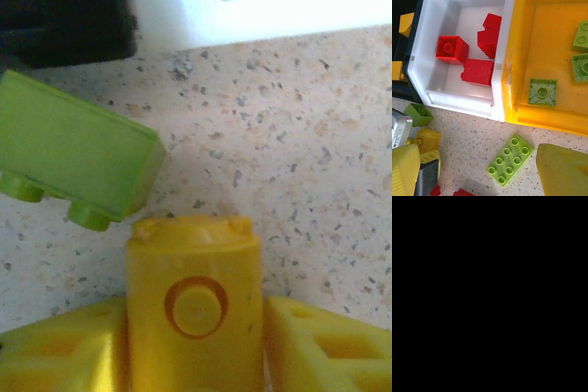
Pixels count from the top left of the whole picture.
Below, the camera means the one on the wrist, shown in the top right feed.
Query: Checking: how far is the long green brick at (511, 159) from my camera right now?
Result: Approximately 0.231 m
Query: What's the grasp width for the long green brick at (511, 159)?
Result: Approximately 0.031 m
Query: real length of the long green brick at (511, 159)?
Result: Approximately 0.063 m
